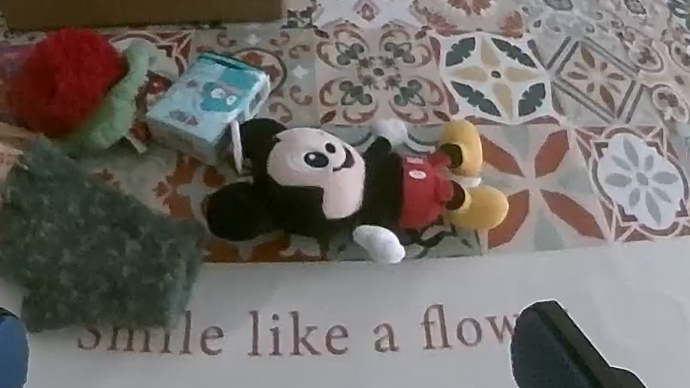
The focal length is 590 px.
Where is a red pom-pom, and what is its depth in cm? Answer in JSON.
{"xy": [67, 72], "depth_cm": 34.5}
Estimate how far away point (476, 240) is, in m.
0.34
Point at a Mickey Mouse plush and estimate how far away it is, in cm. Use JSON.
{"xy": [346, 184], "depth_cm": 30.8}
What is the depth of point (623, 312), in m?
0.30
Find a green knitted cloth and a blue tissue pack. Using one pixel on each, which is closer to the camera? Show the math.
Green knitted cloth: pixel (93, 236), depth ~ 31.8 cm
Blue tissue pack: pixel (210, 103), depth ~ 37.0 cm
Depths: 31.8 < 37.0
Answer: green knitted cloth
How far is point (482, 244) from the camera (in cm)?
33.4
